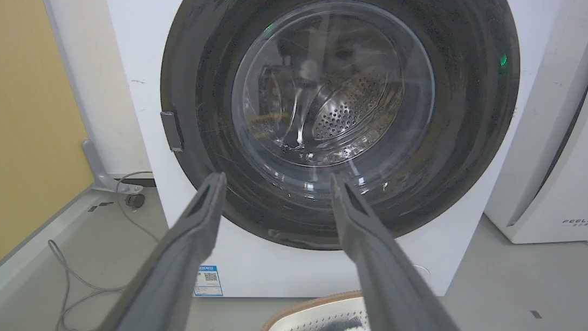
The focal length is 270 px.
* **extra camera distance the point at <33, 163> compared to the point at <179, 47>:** 40.8 centimeters.
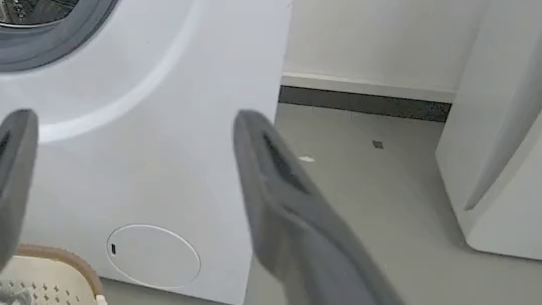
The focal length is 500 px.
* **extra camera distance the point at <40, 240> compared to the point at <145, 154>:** 9.2 centimeters.
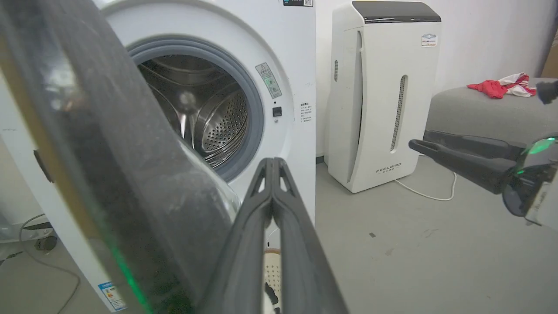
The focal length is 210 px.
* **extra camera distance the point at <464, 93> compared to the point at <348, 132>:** 25.3 centimeters.
